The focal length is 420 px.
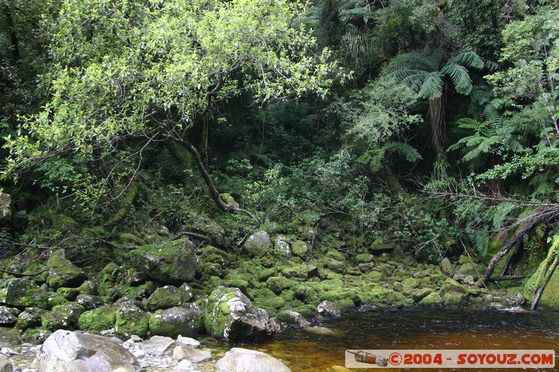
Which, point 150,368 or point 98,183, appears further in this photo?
point 98,183

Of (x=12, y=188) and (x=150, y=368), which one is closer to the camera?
(x=150, y=368)

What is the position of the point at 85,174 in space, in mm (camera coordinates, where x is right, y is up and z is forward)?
(-3641, 223, 7840)

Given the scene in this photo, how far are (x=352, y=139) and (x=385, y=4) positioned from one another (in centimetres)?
505

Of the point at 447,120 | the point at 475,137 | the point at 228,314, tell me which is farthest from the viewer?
the point at 447,120

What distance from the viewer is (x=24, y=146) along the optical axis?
5.43m

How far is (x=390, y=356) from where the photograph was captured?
5.16 meters

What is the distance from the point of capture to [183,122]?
31.5ft

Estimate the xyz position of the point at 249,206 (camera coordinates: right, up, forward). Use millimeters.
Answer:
(-773, -516, 10625)

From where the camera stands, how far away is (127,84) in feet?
20.7

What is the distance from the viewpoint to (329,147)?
12969mm

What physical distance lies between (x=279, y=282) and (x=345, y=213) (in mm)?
3769

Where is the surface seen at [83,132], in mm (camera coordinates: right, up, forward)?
(-2730, 749, 5816)

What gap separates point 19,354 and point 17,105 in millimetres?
5545

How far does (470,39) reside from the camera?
35.5ft

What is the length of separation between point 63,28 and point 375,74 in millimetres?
8982

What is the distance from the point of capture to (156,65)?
6.00 metres

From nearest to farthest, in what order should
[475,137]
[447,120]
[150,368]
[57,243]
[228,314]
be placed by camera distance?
[150,368]
[228,314]
[57,243]
[475,137]
[447,120]

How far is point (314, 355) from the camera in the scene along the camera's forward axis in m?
5.10

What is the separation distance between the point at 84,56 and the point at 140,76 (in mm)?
1311

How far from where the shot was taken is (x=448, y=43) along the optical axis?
1203 centimetres

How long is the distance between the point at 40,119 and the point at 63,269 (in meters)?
2.33
